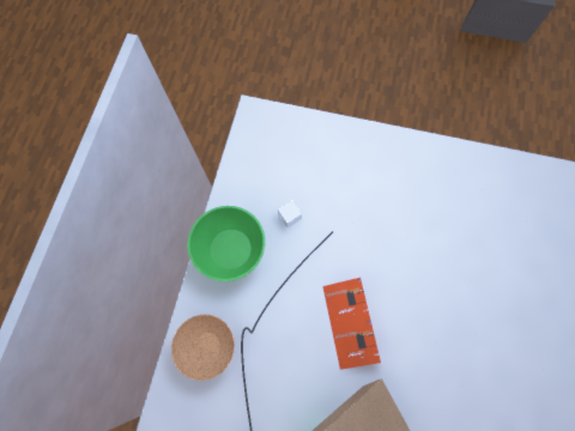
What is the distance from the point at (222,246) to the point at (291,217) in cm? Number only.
14.3
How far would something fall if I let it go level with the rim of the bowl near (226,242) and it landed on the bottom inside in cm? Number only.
5.2
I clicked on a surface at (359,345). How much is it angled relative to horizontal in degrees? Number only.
22
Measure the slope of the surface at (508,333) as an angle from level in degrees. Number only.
0
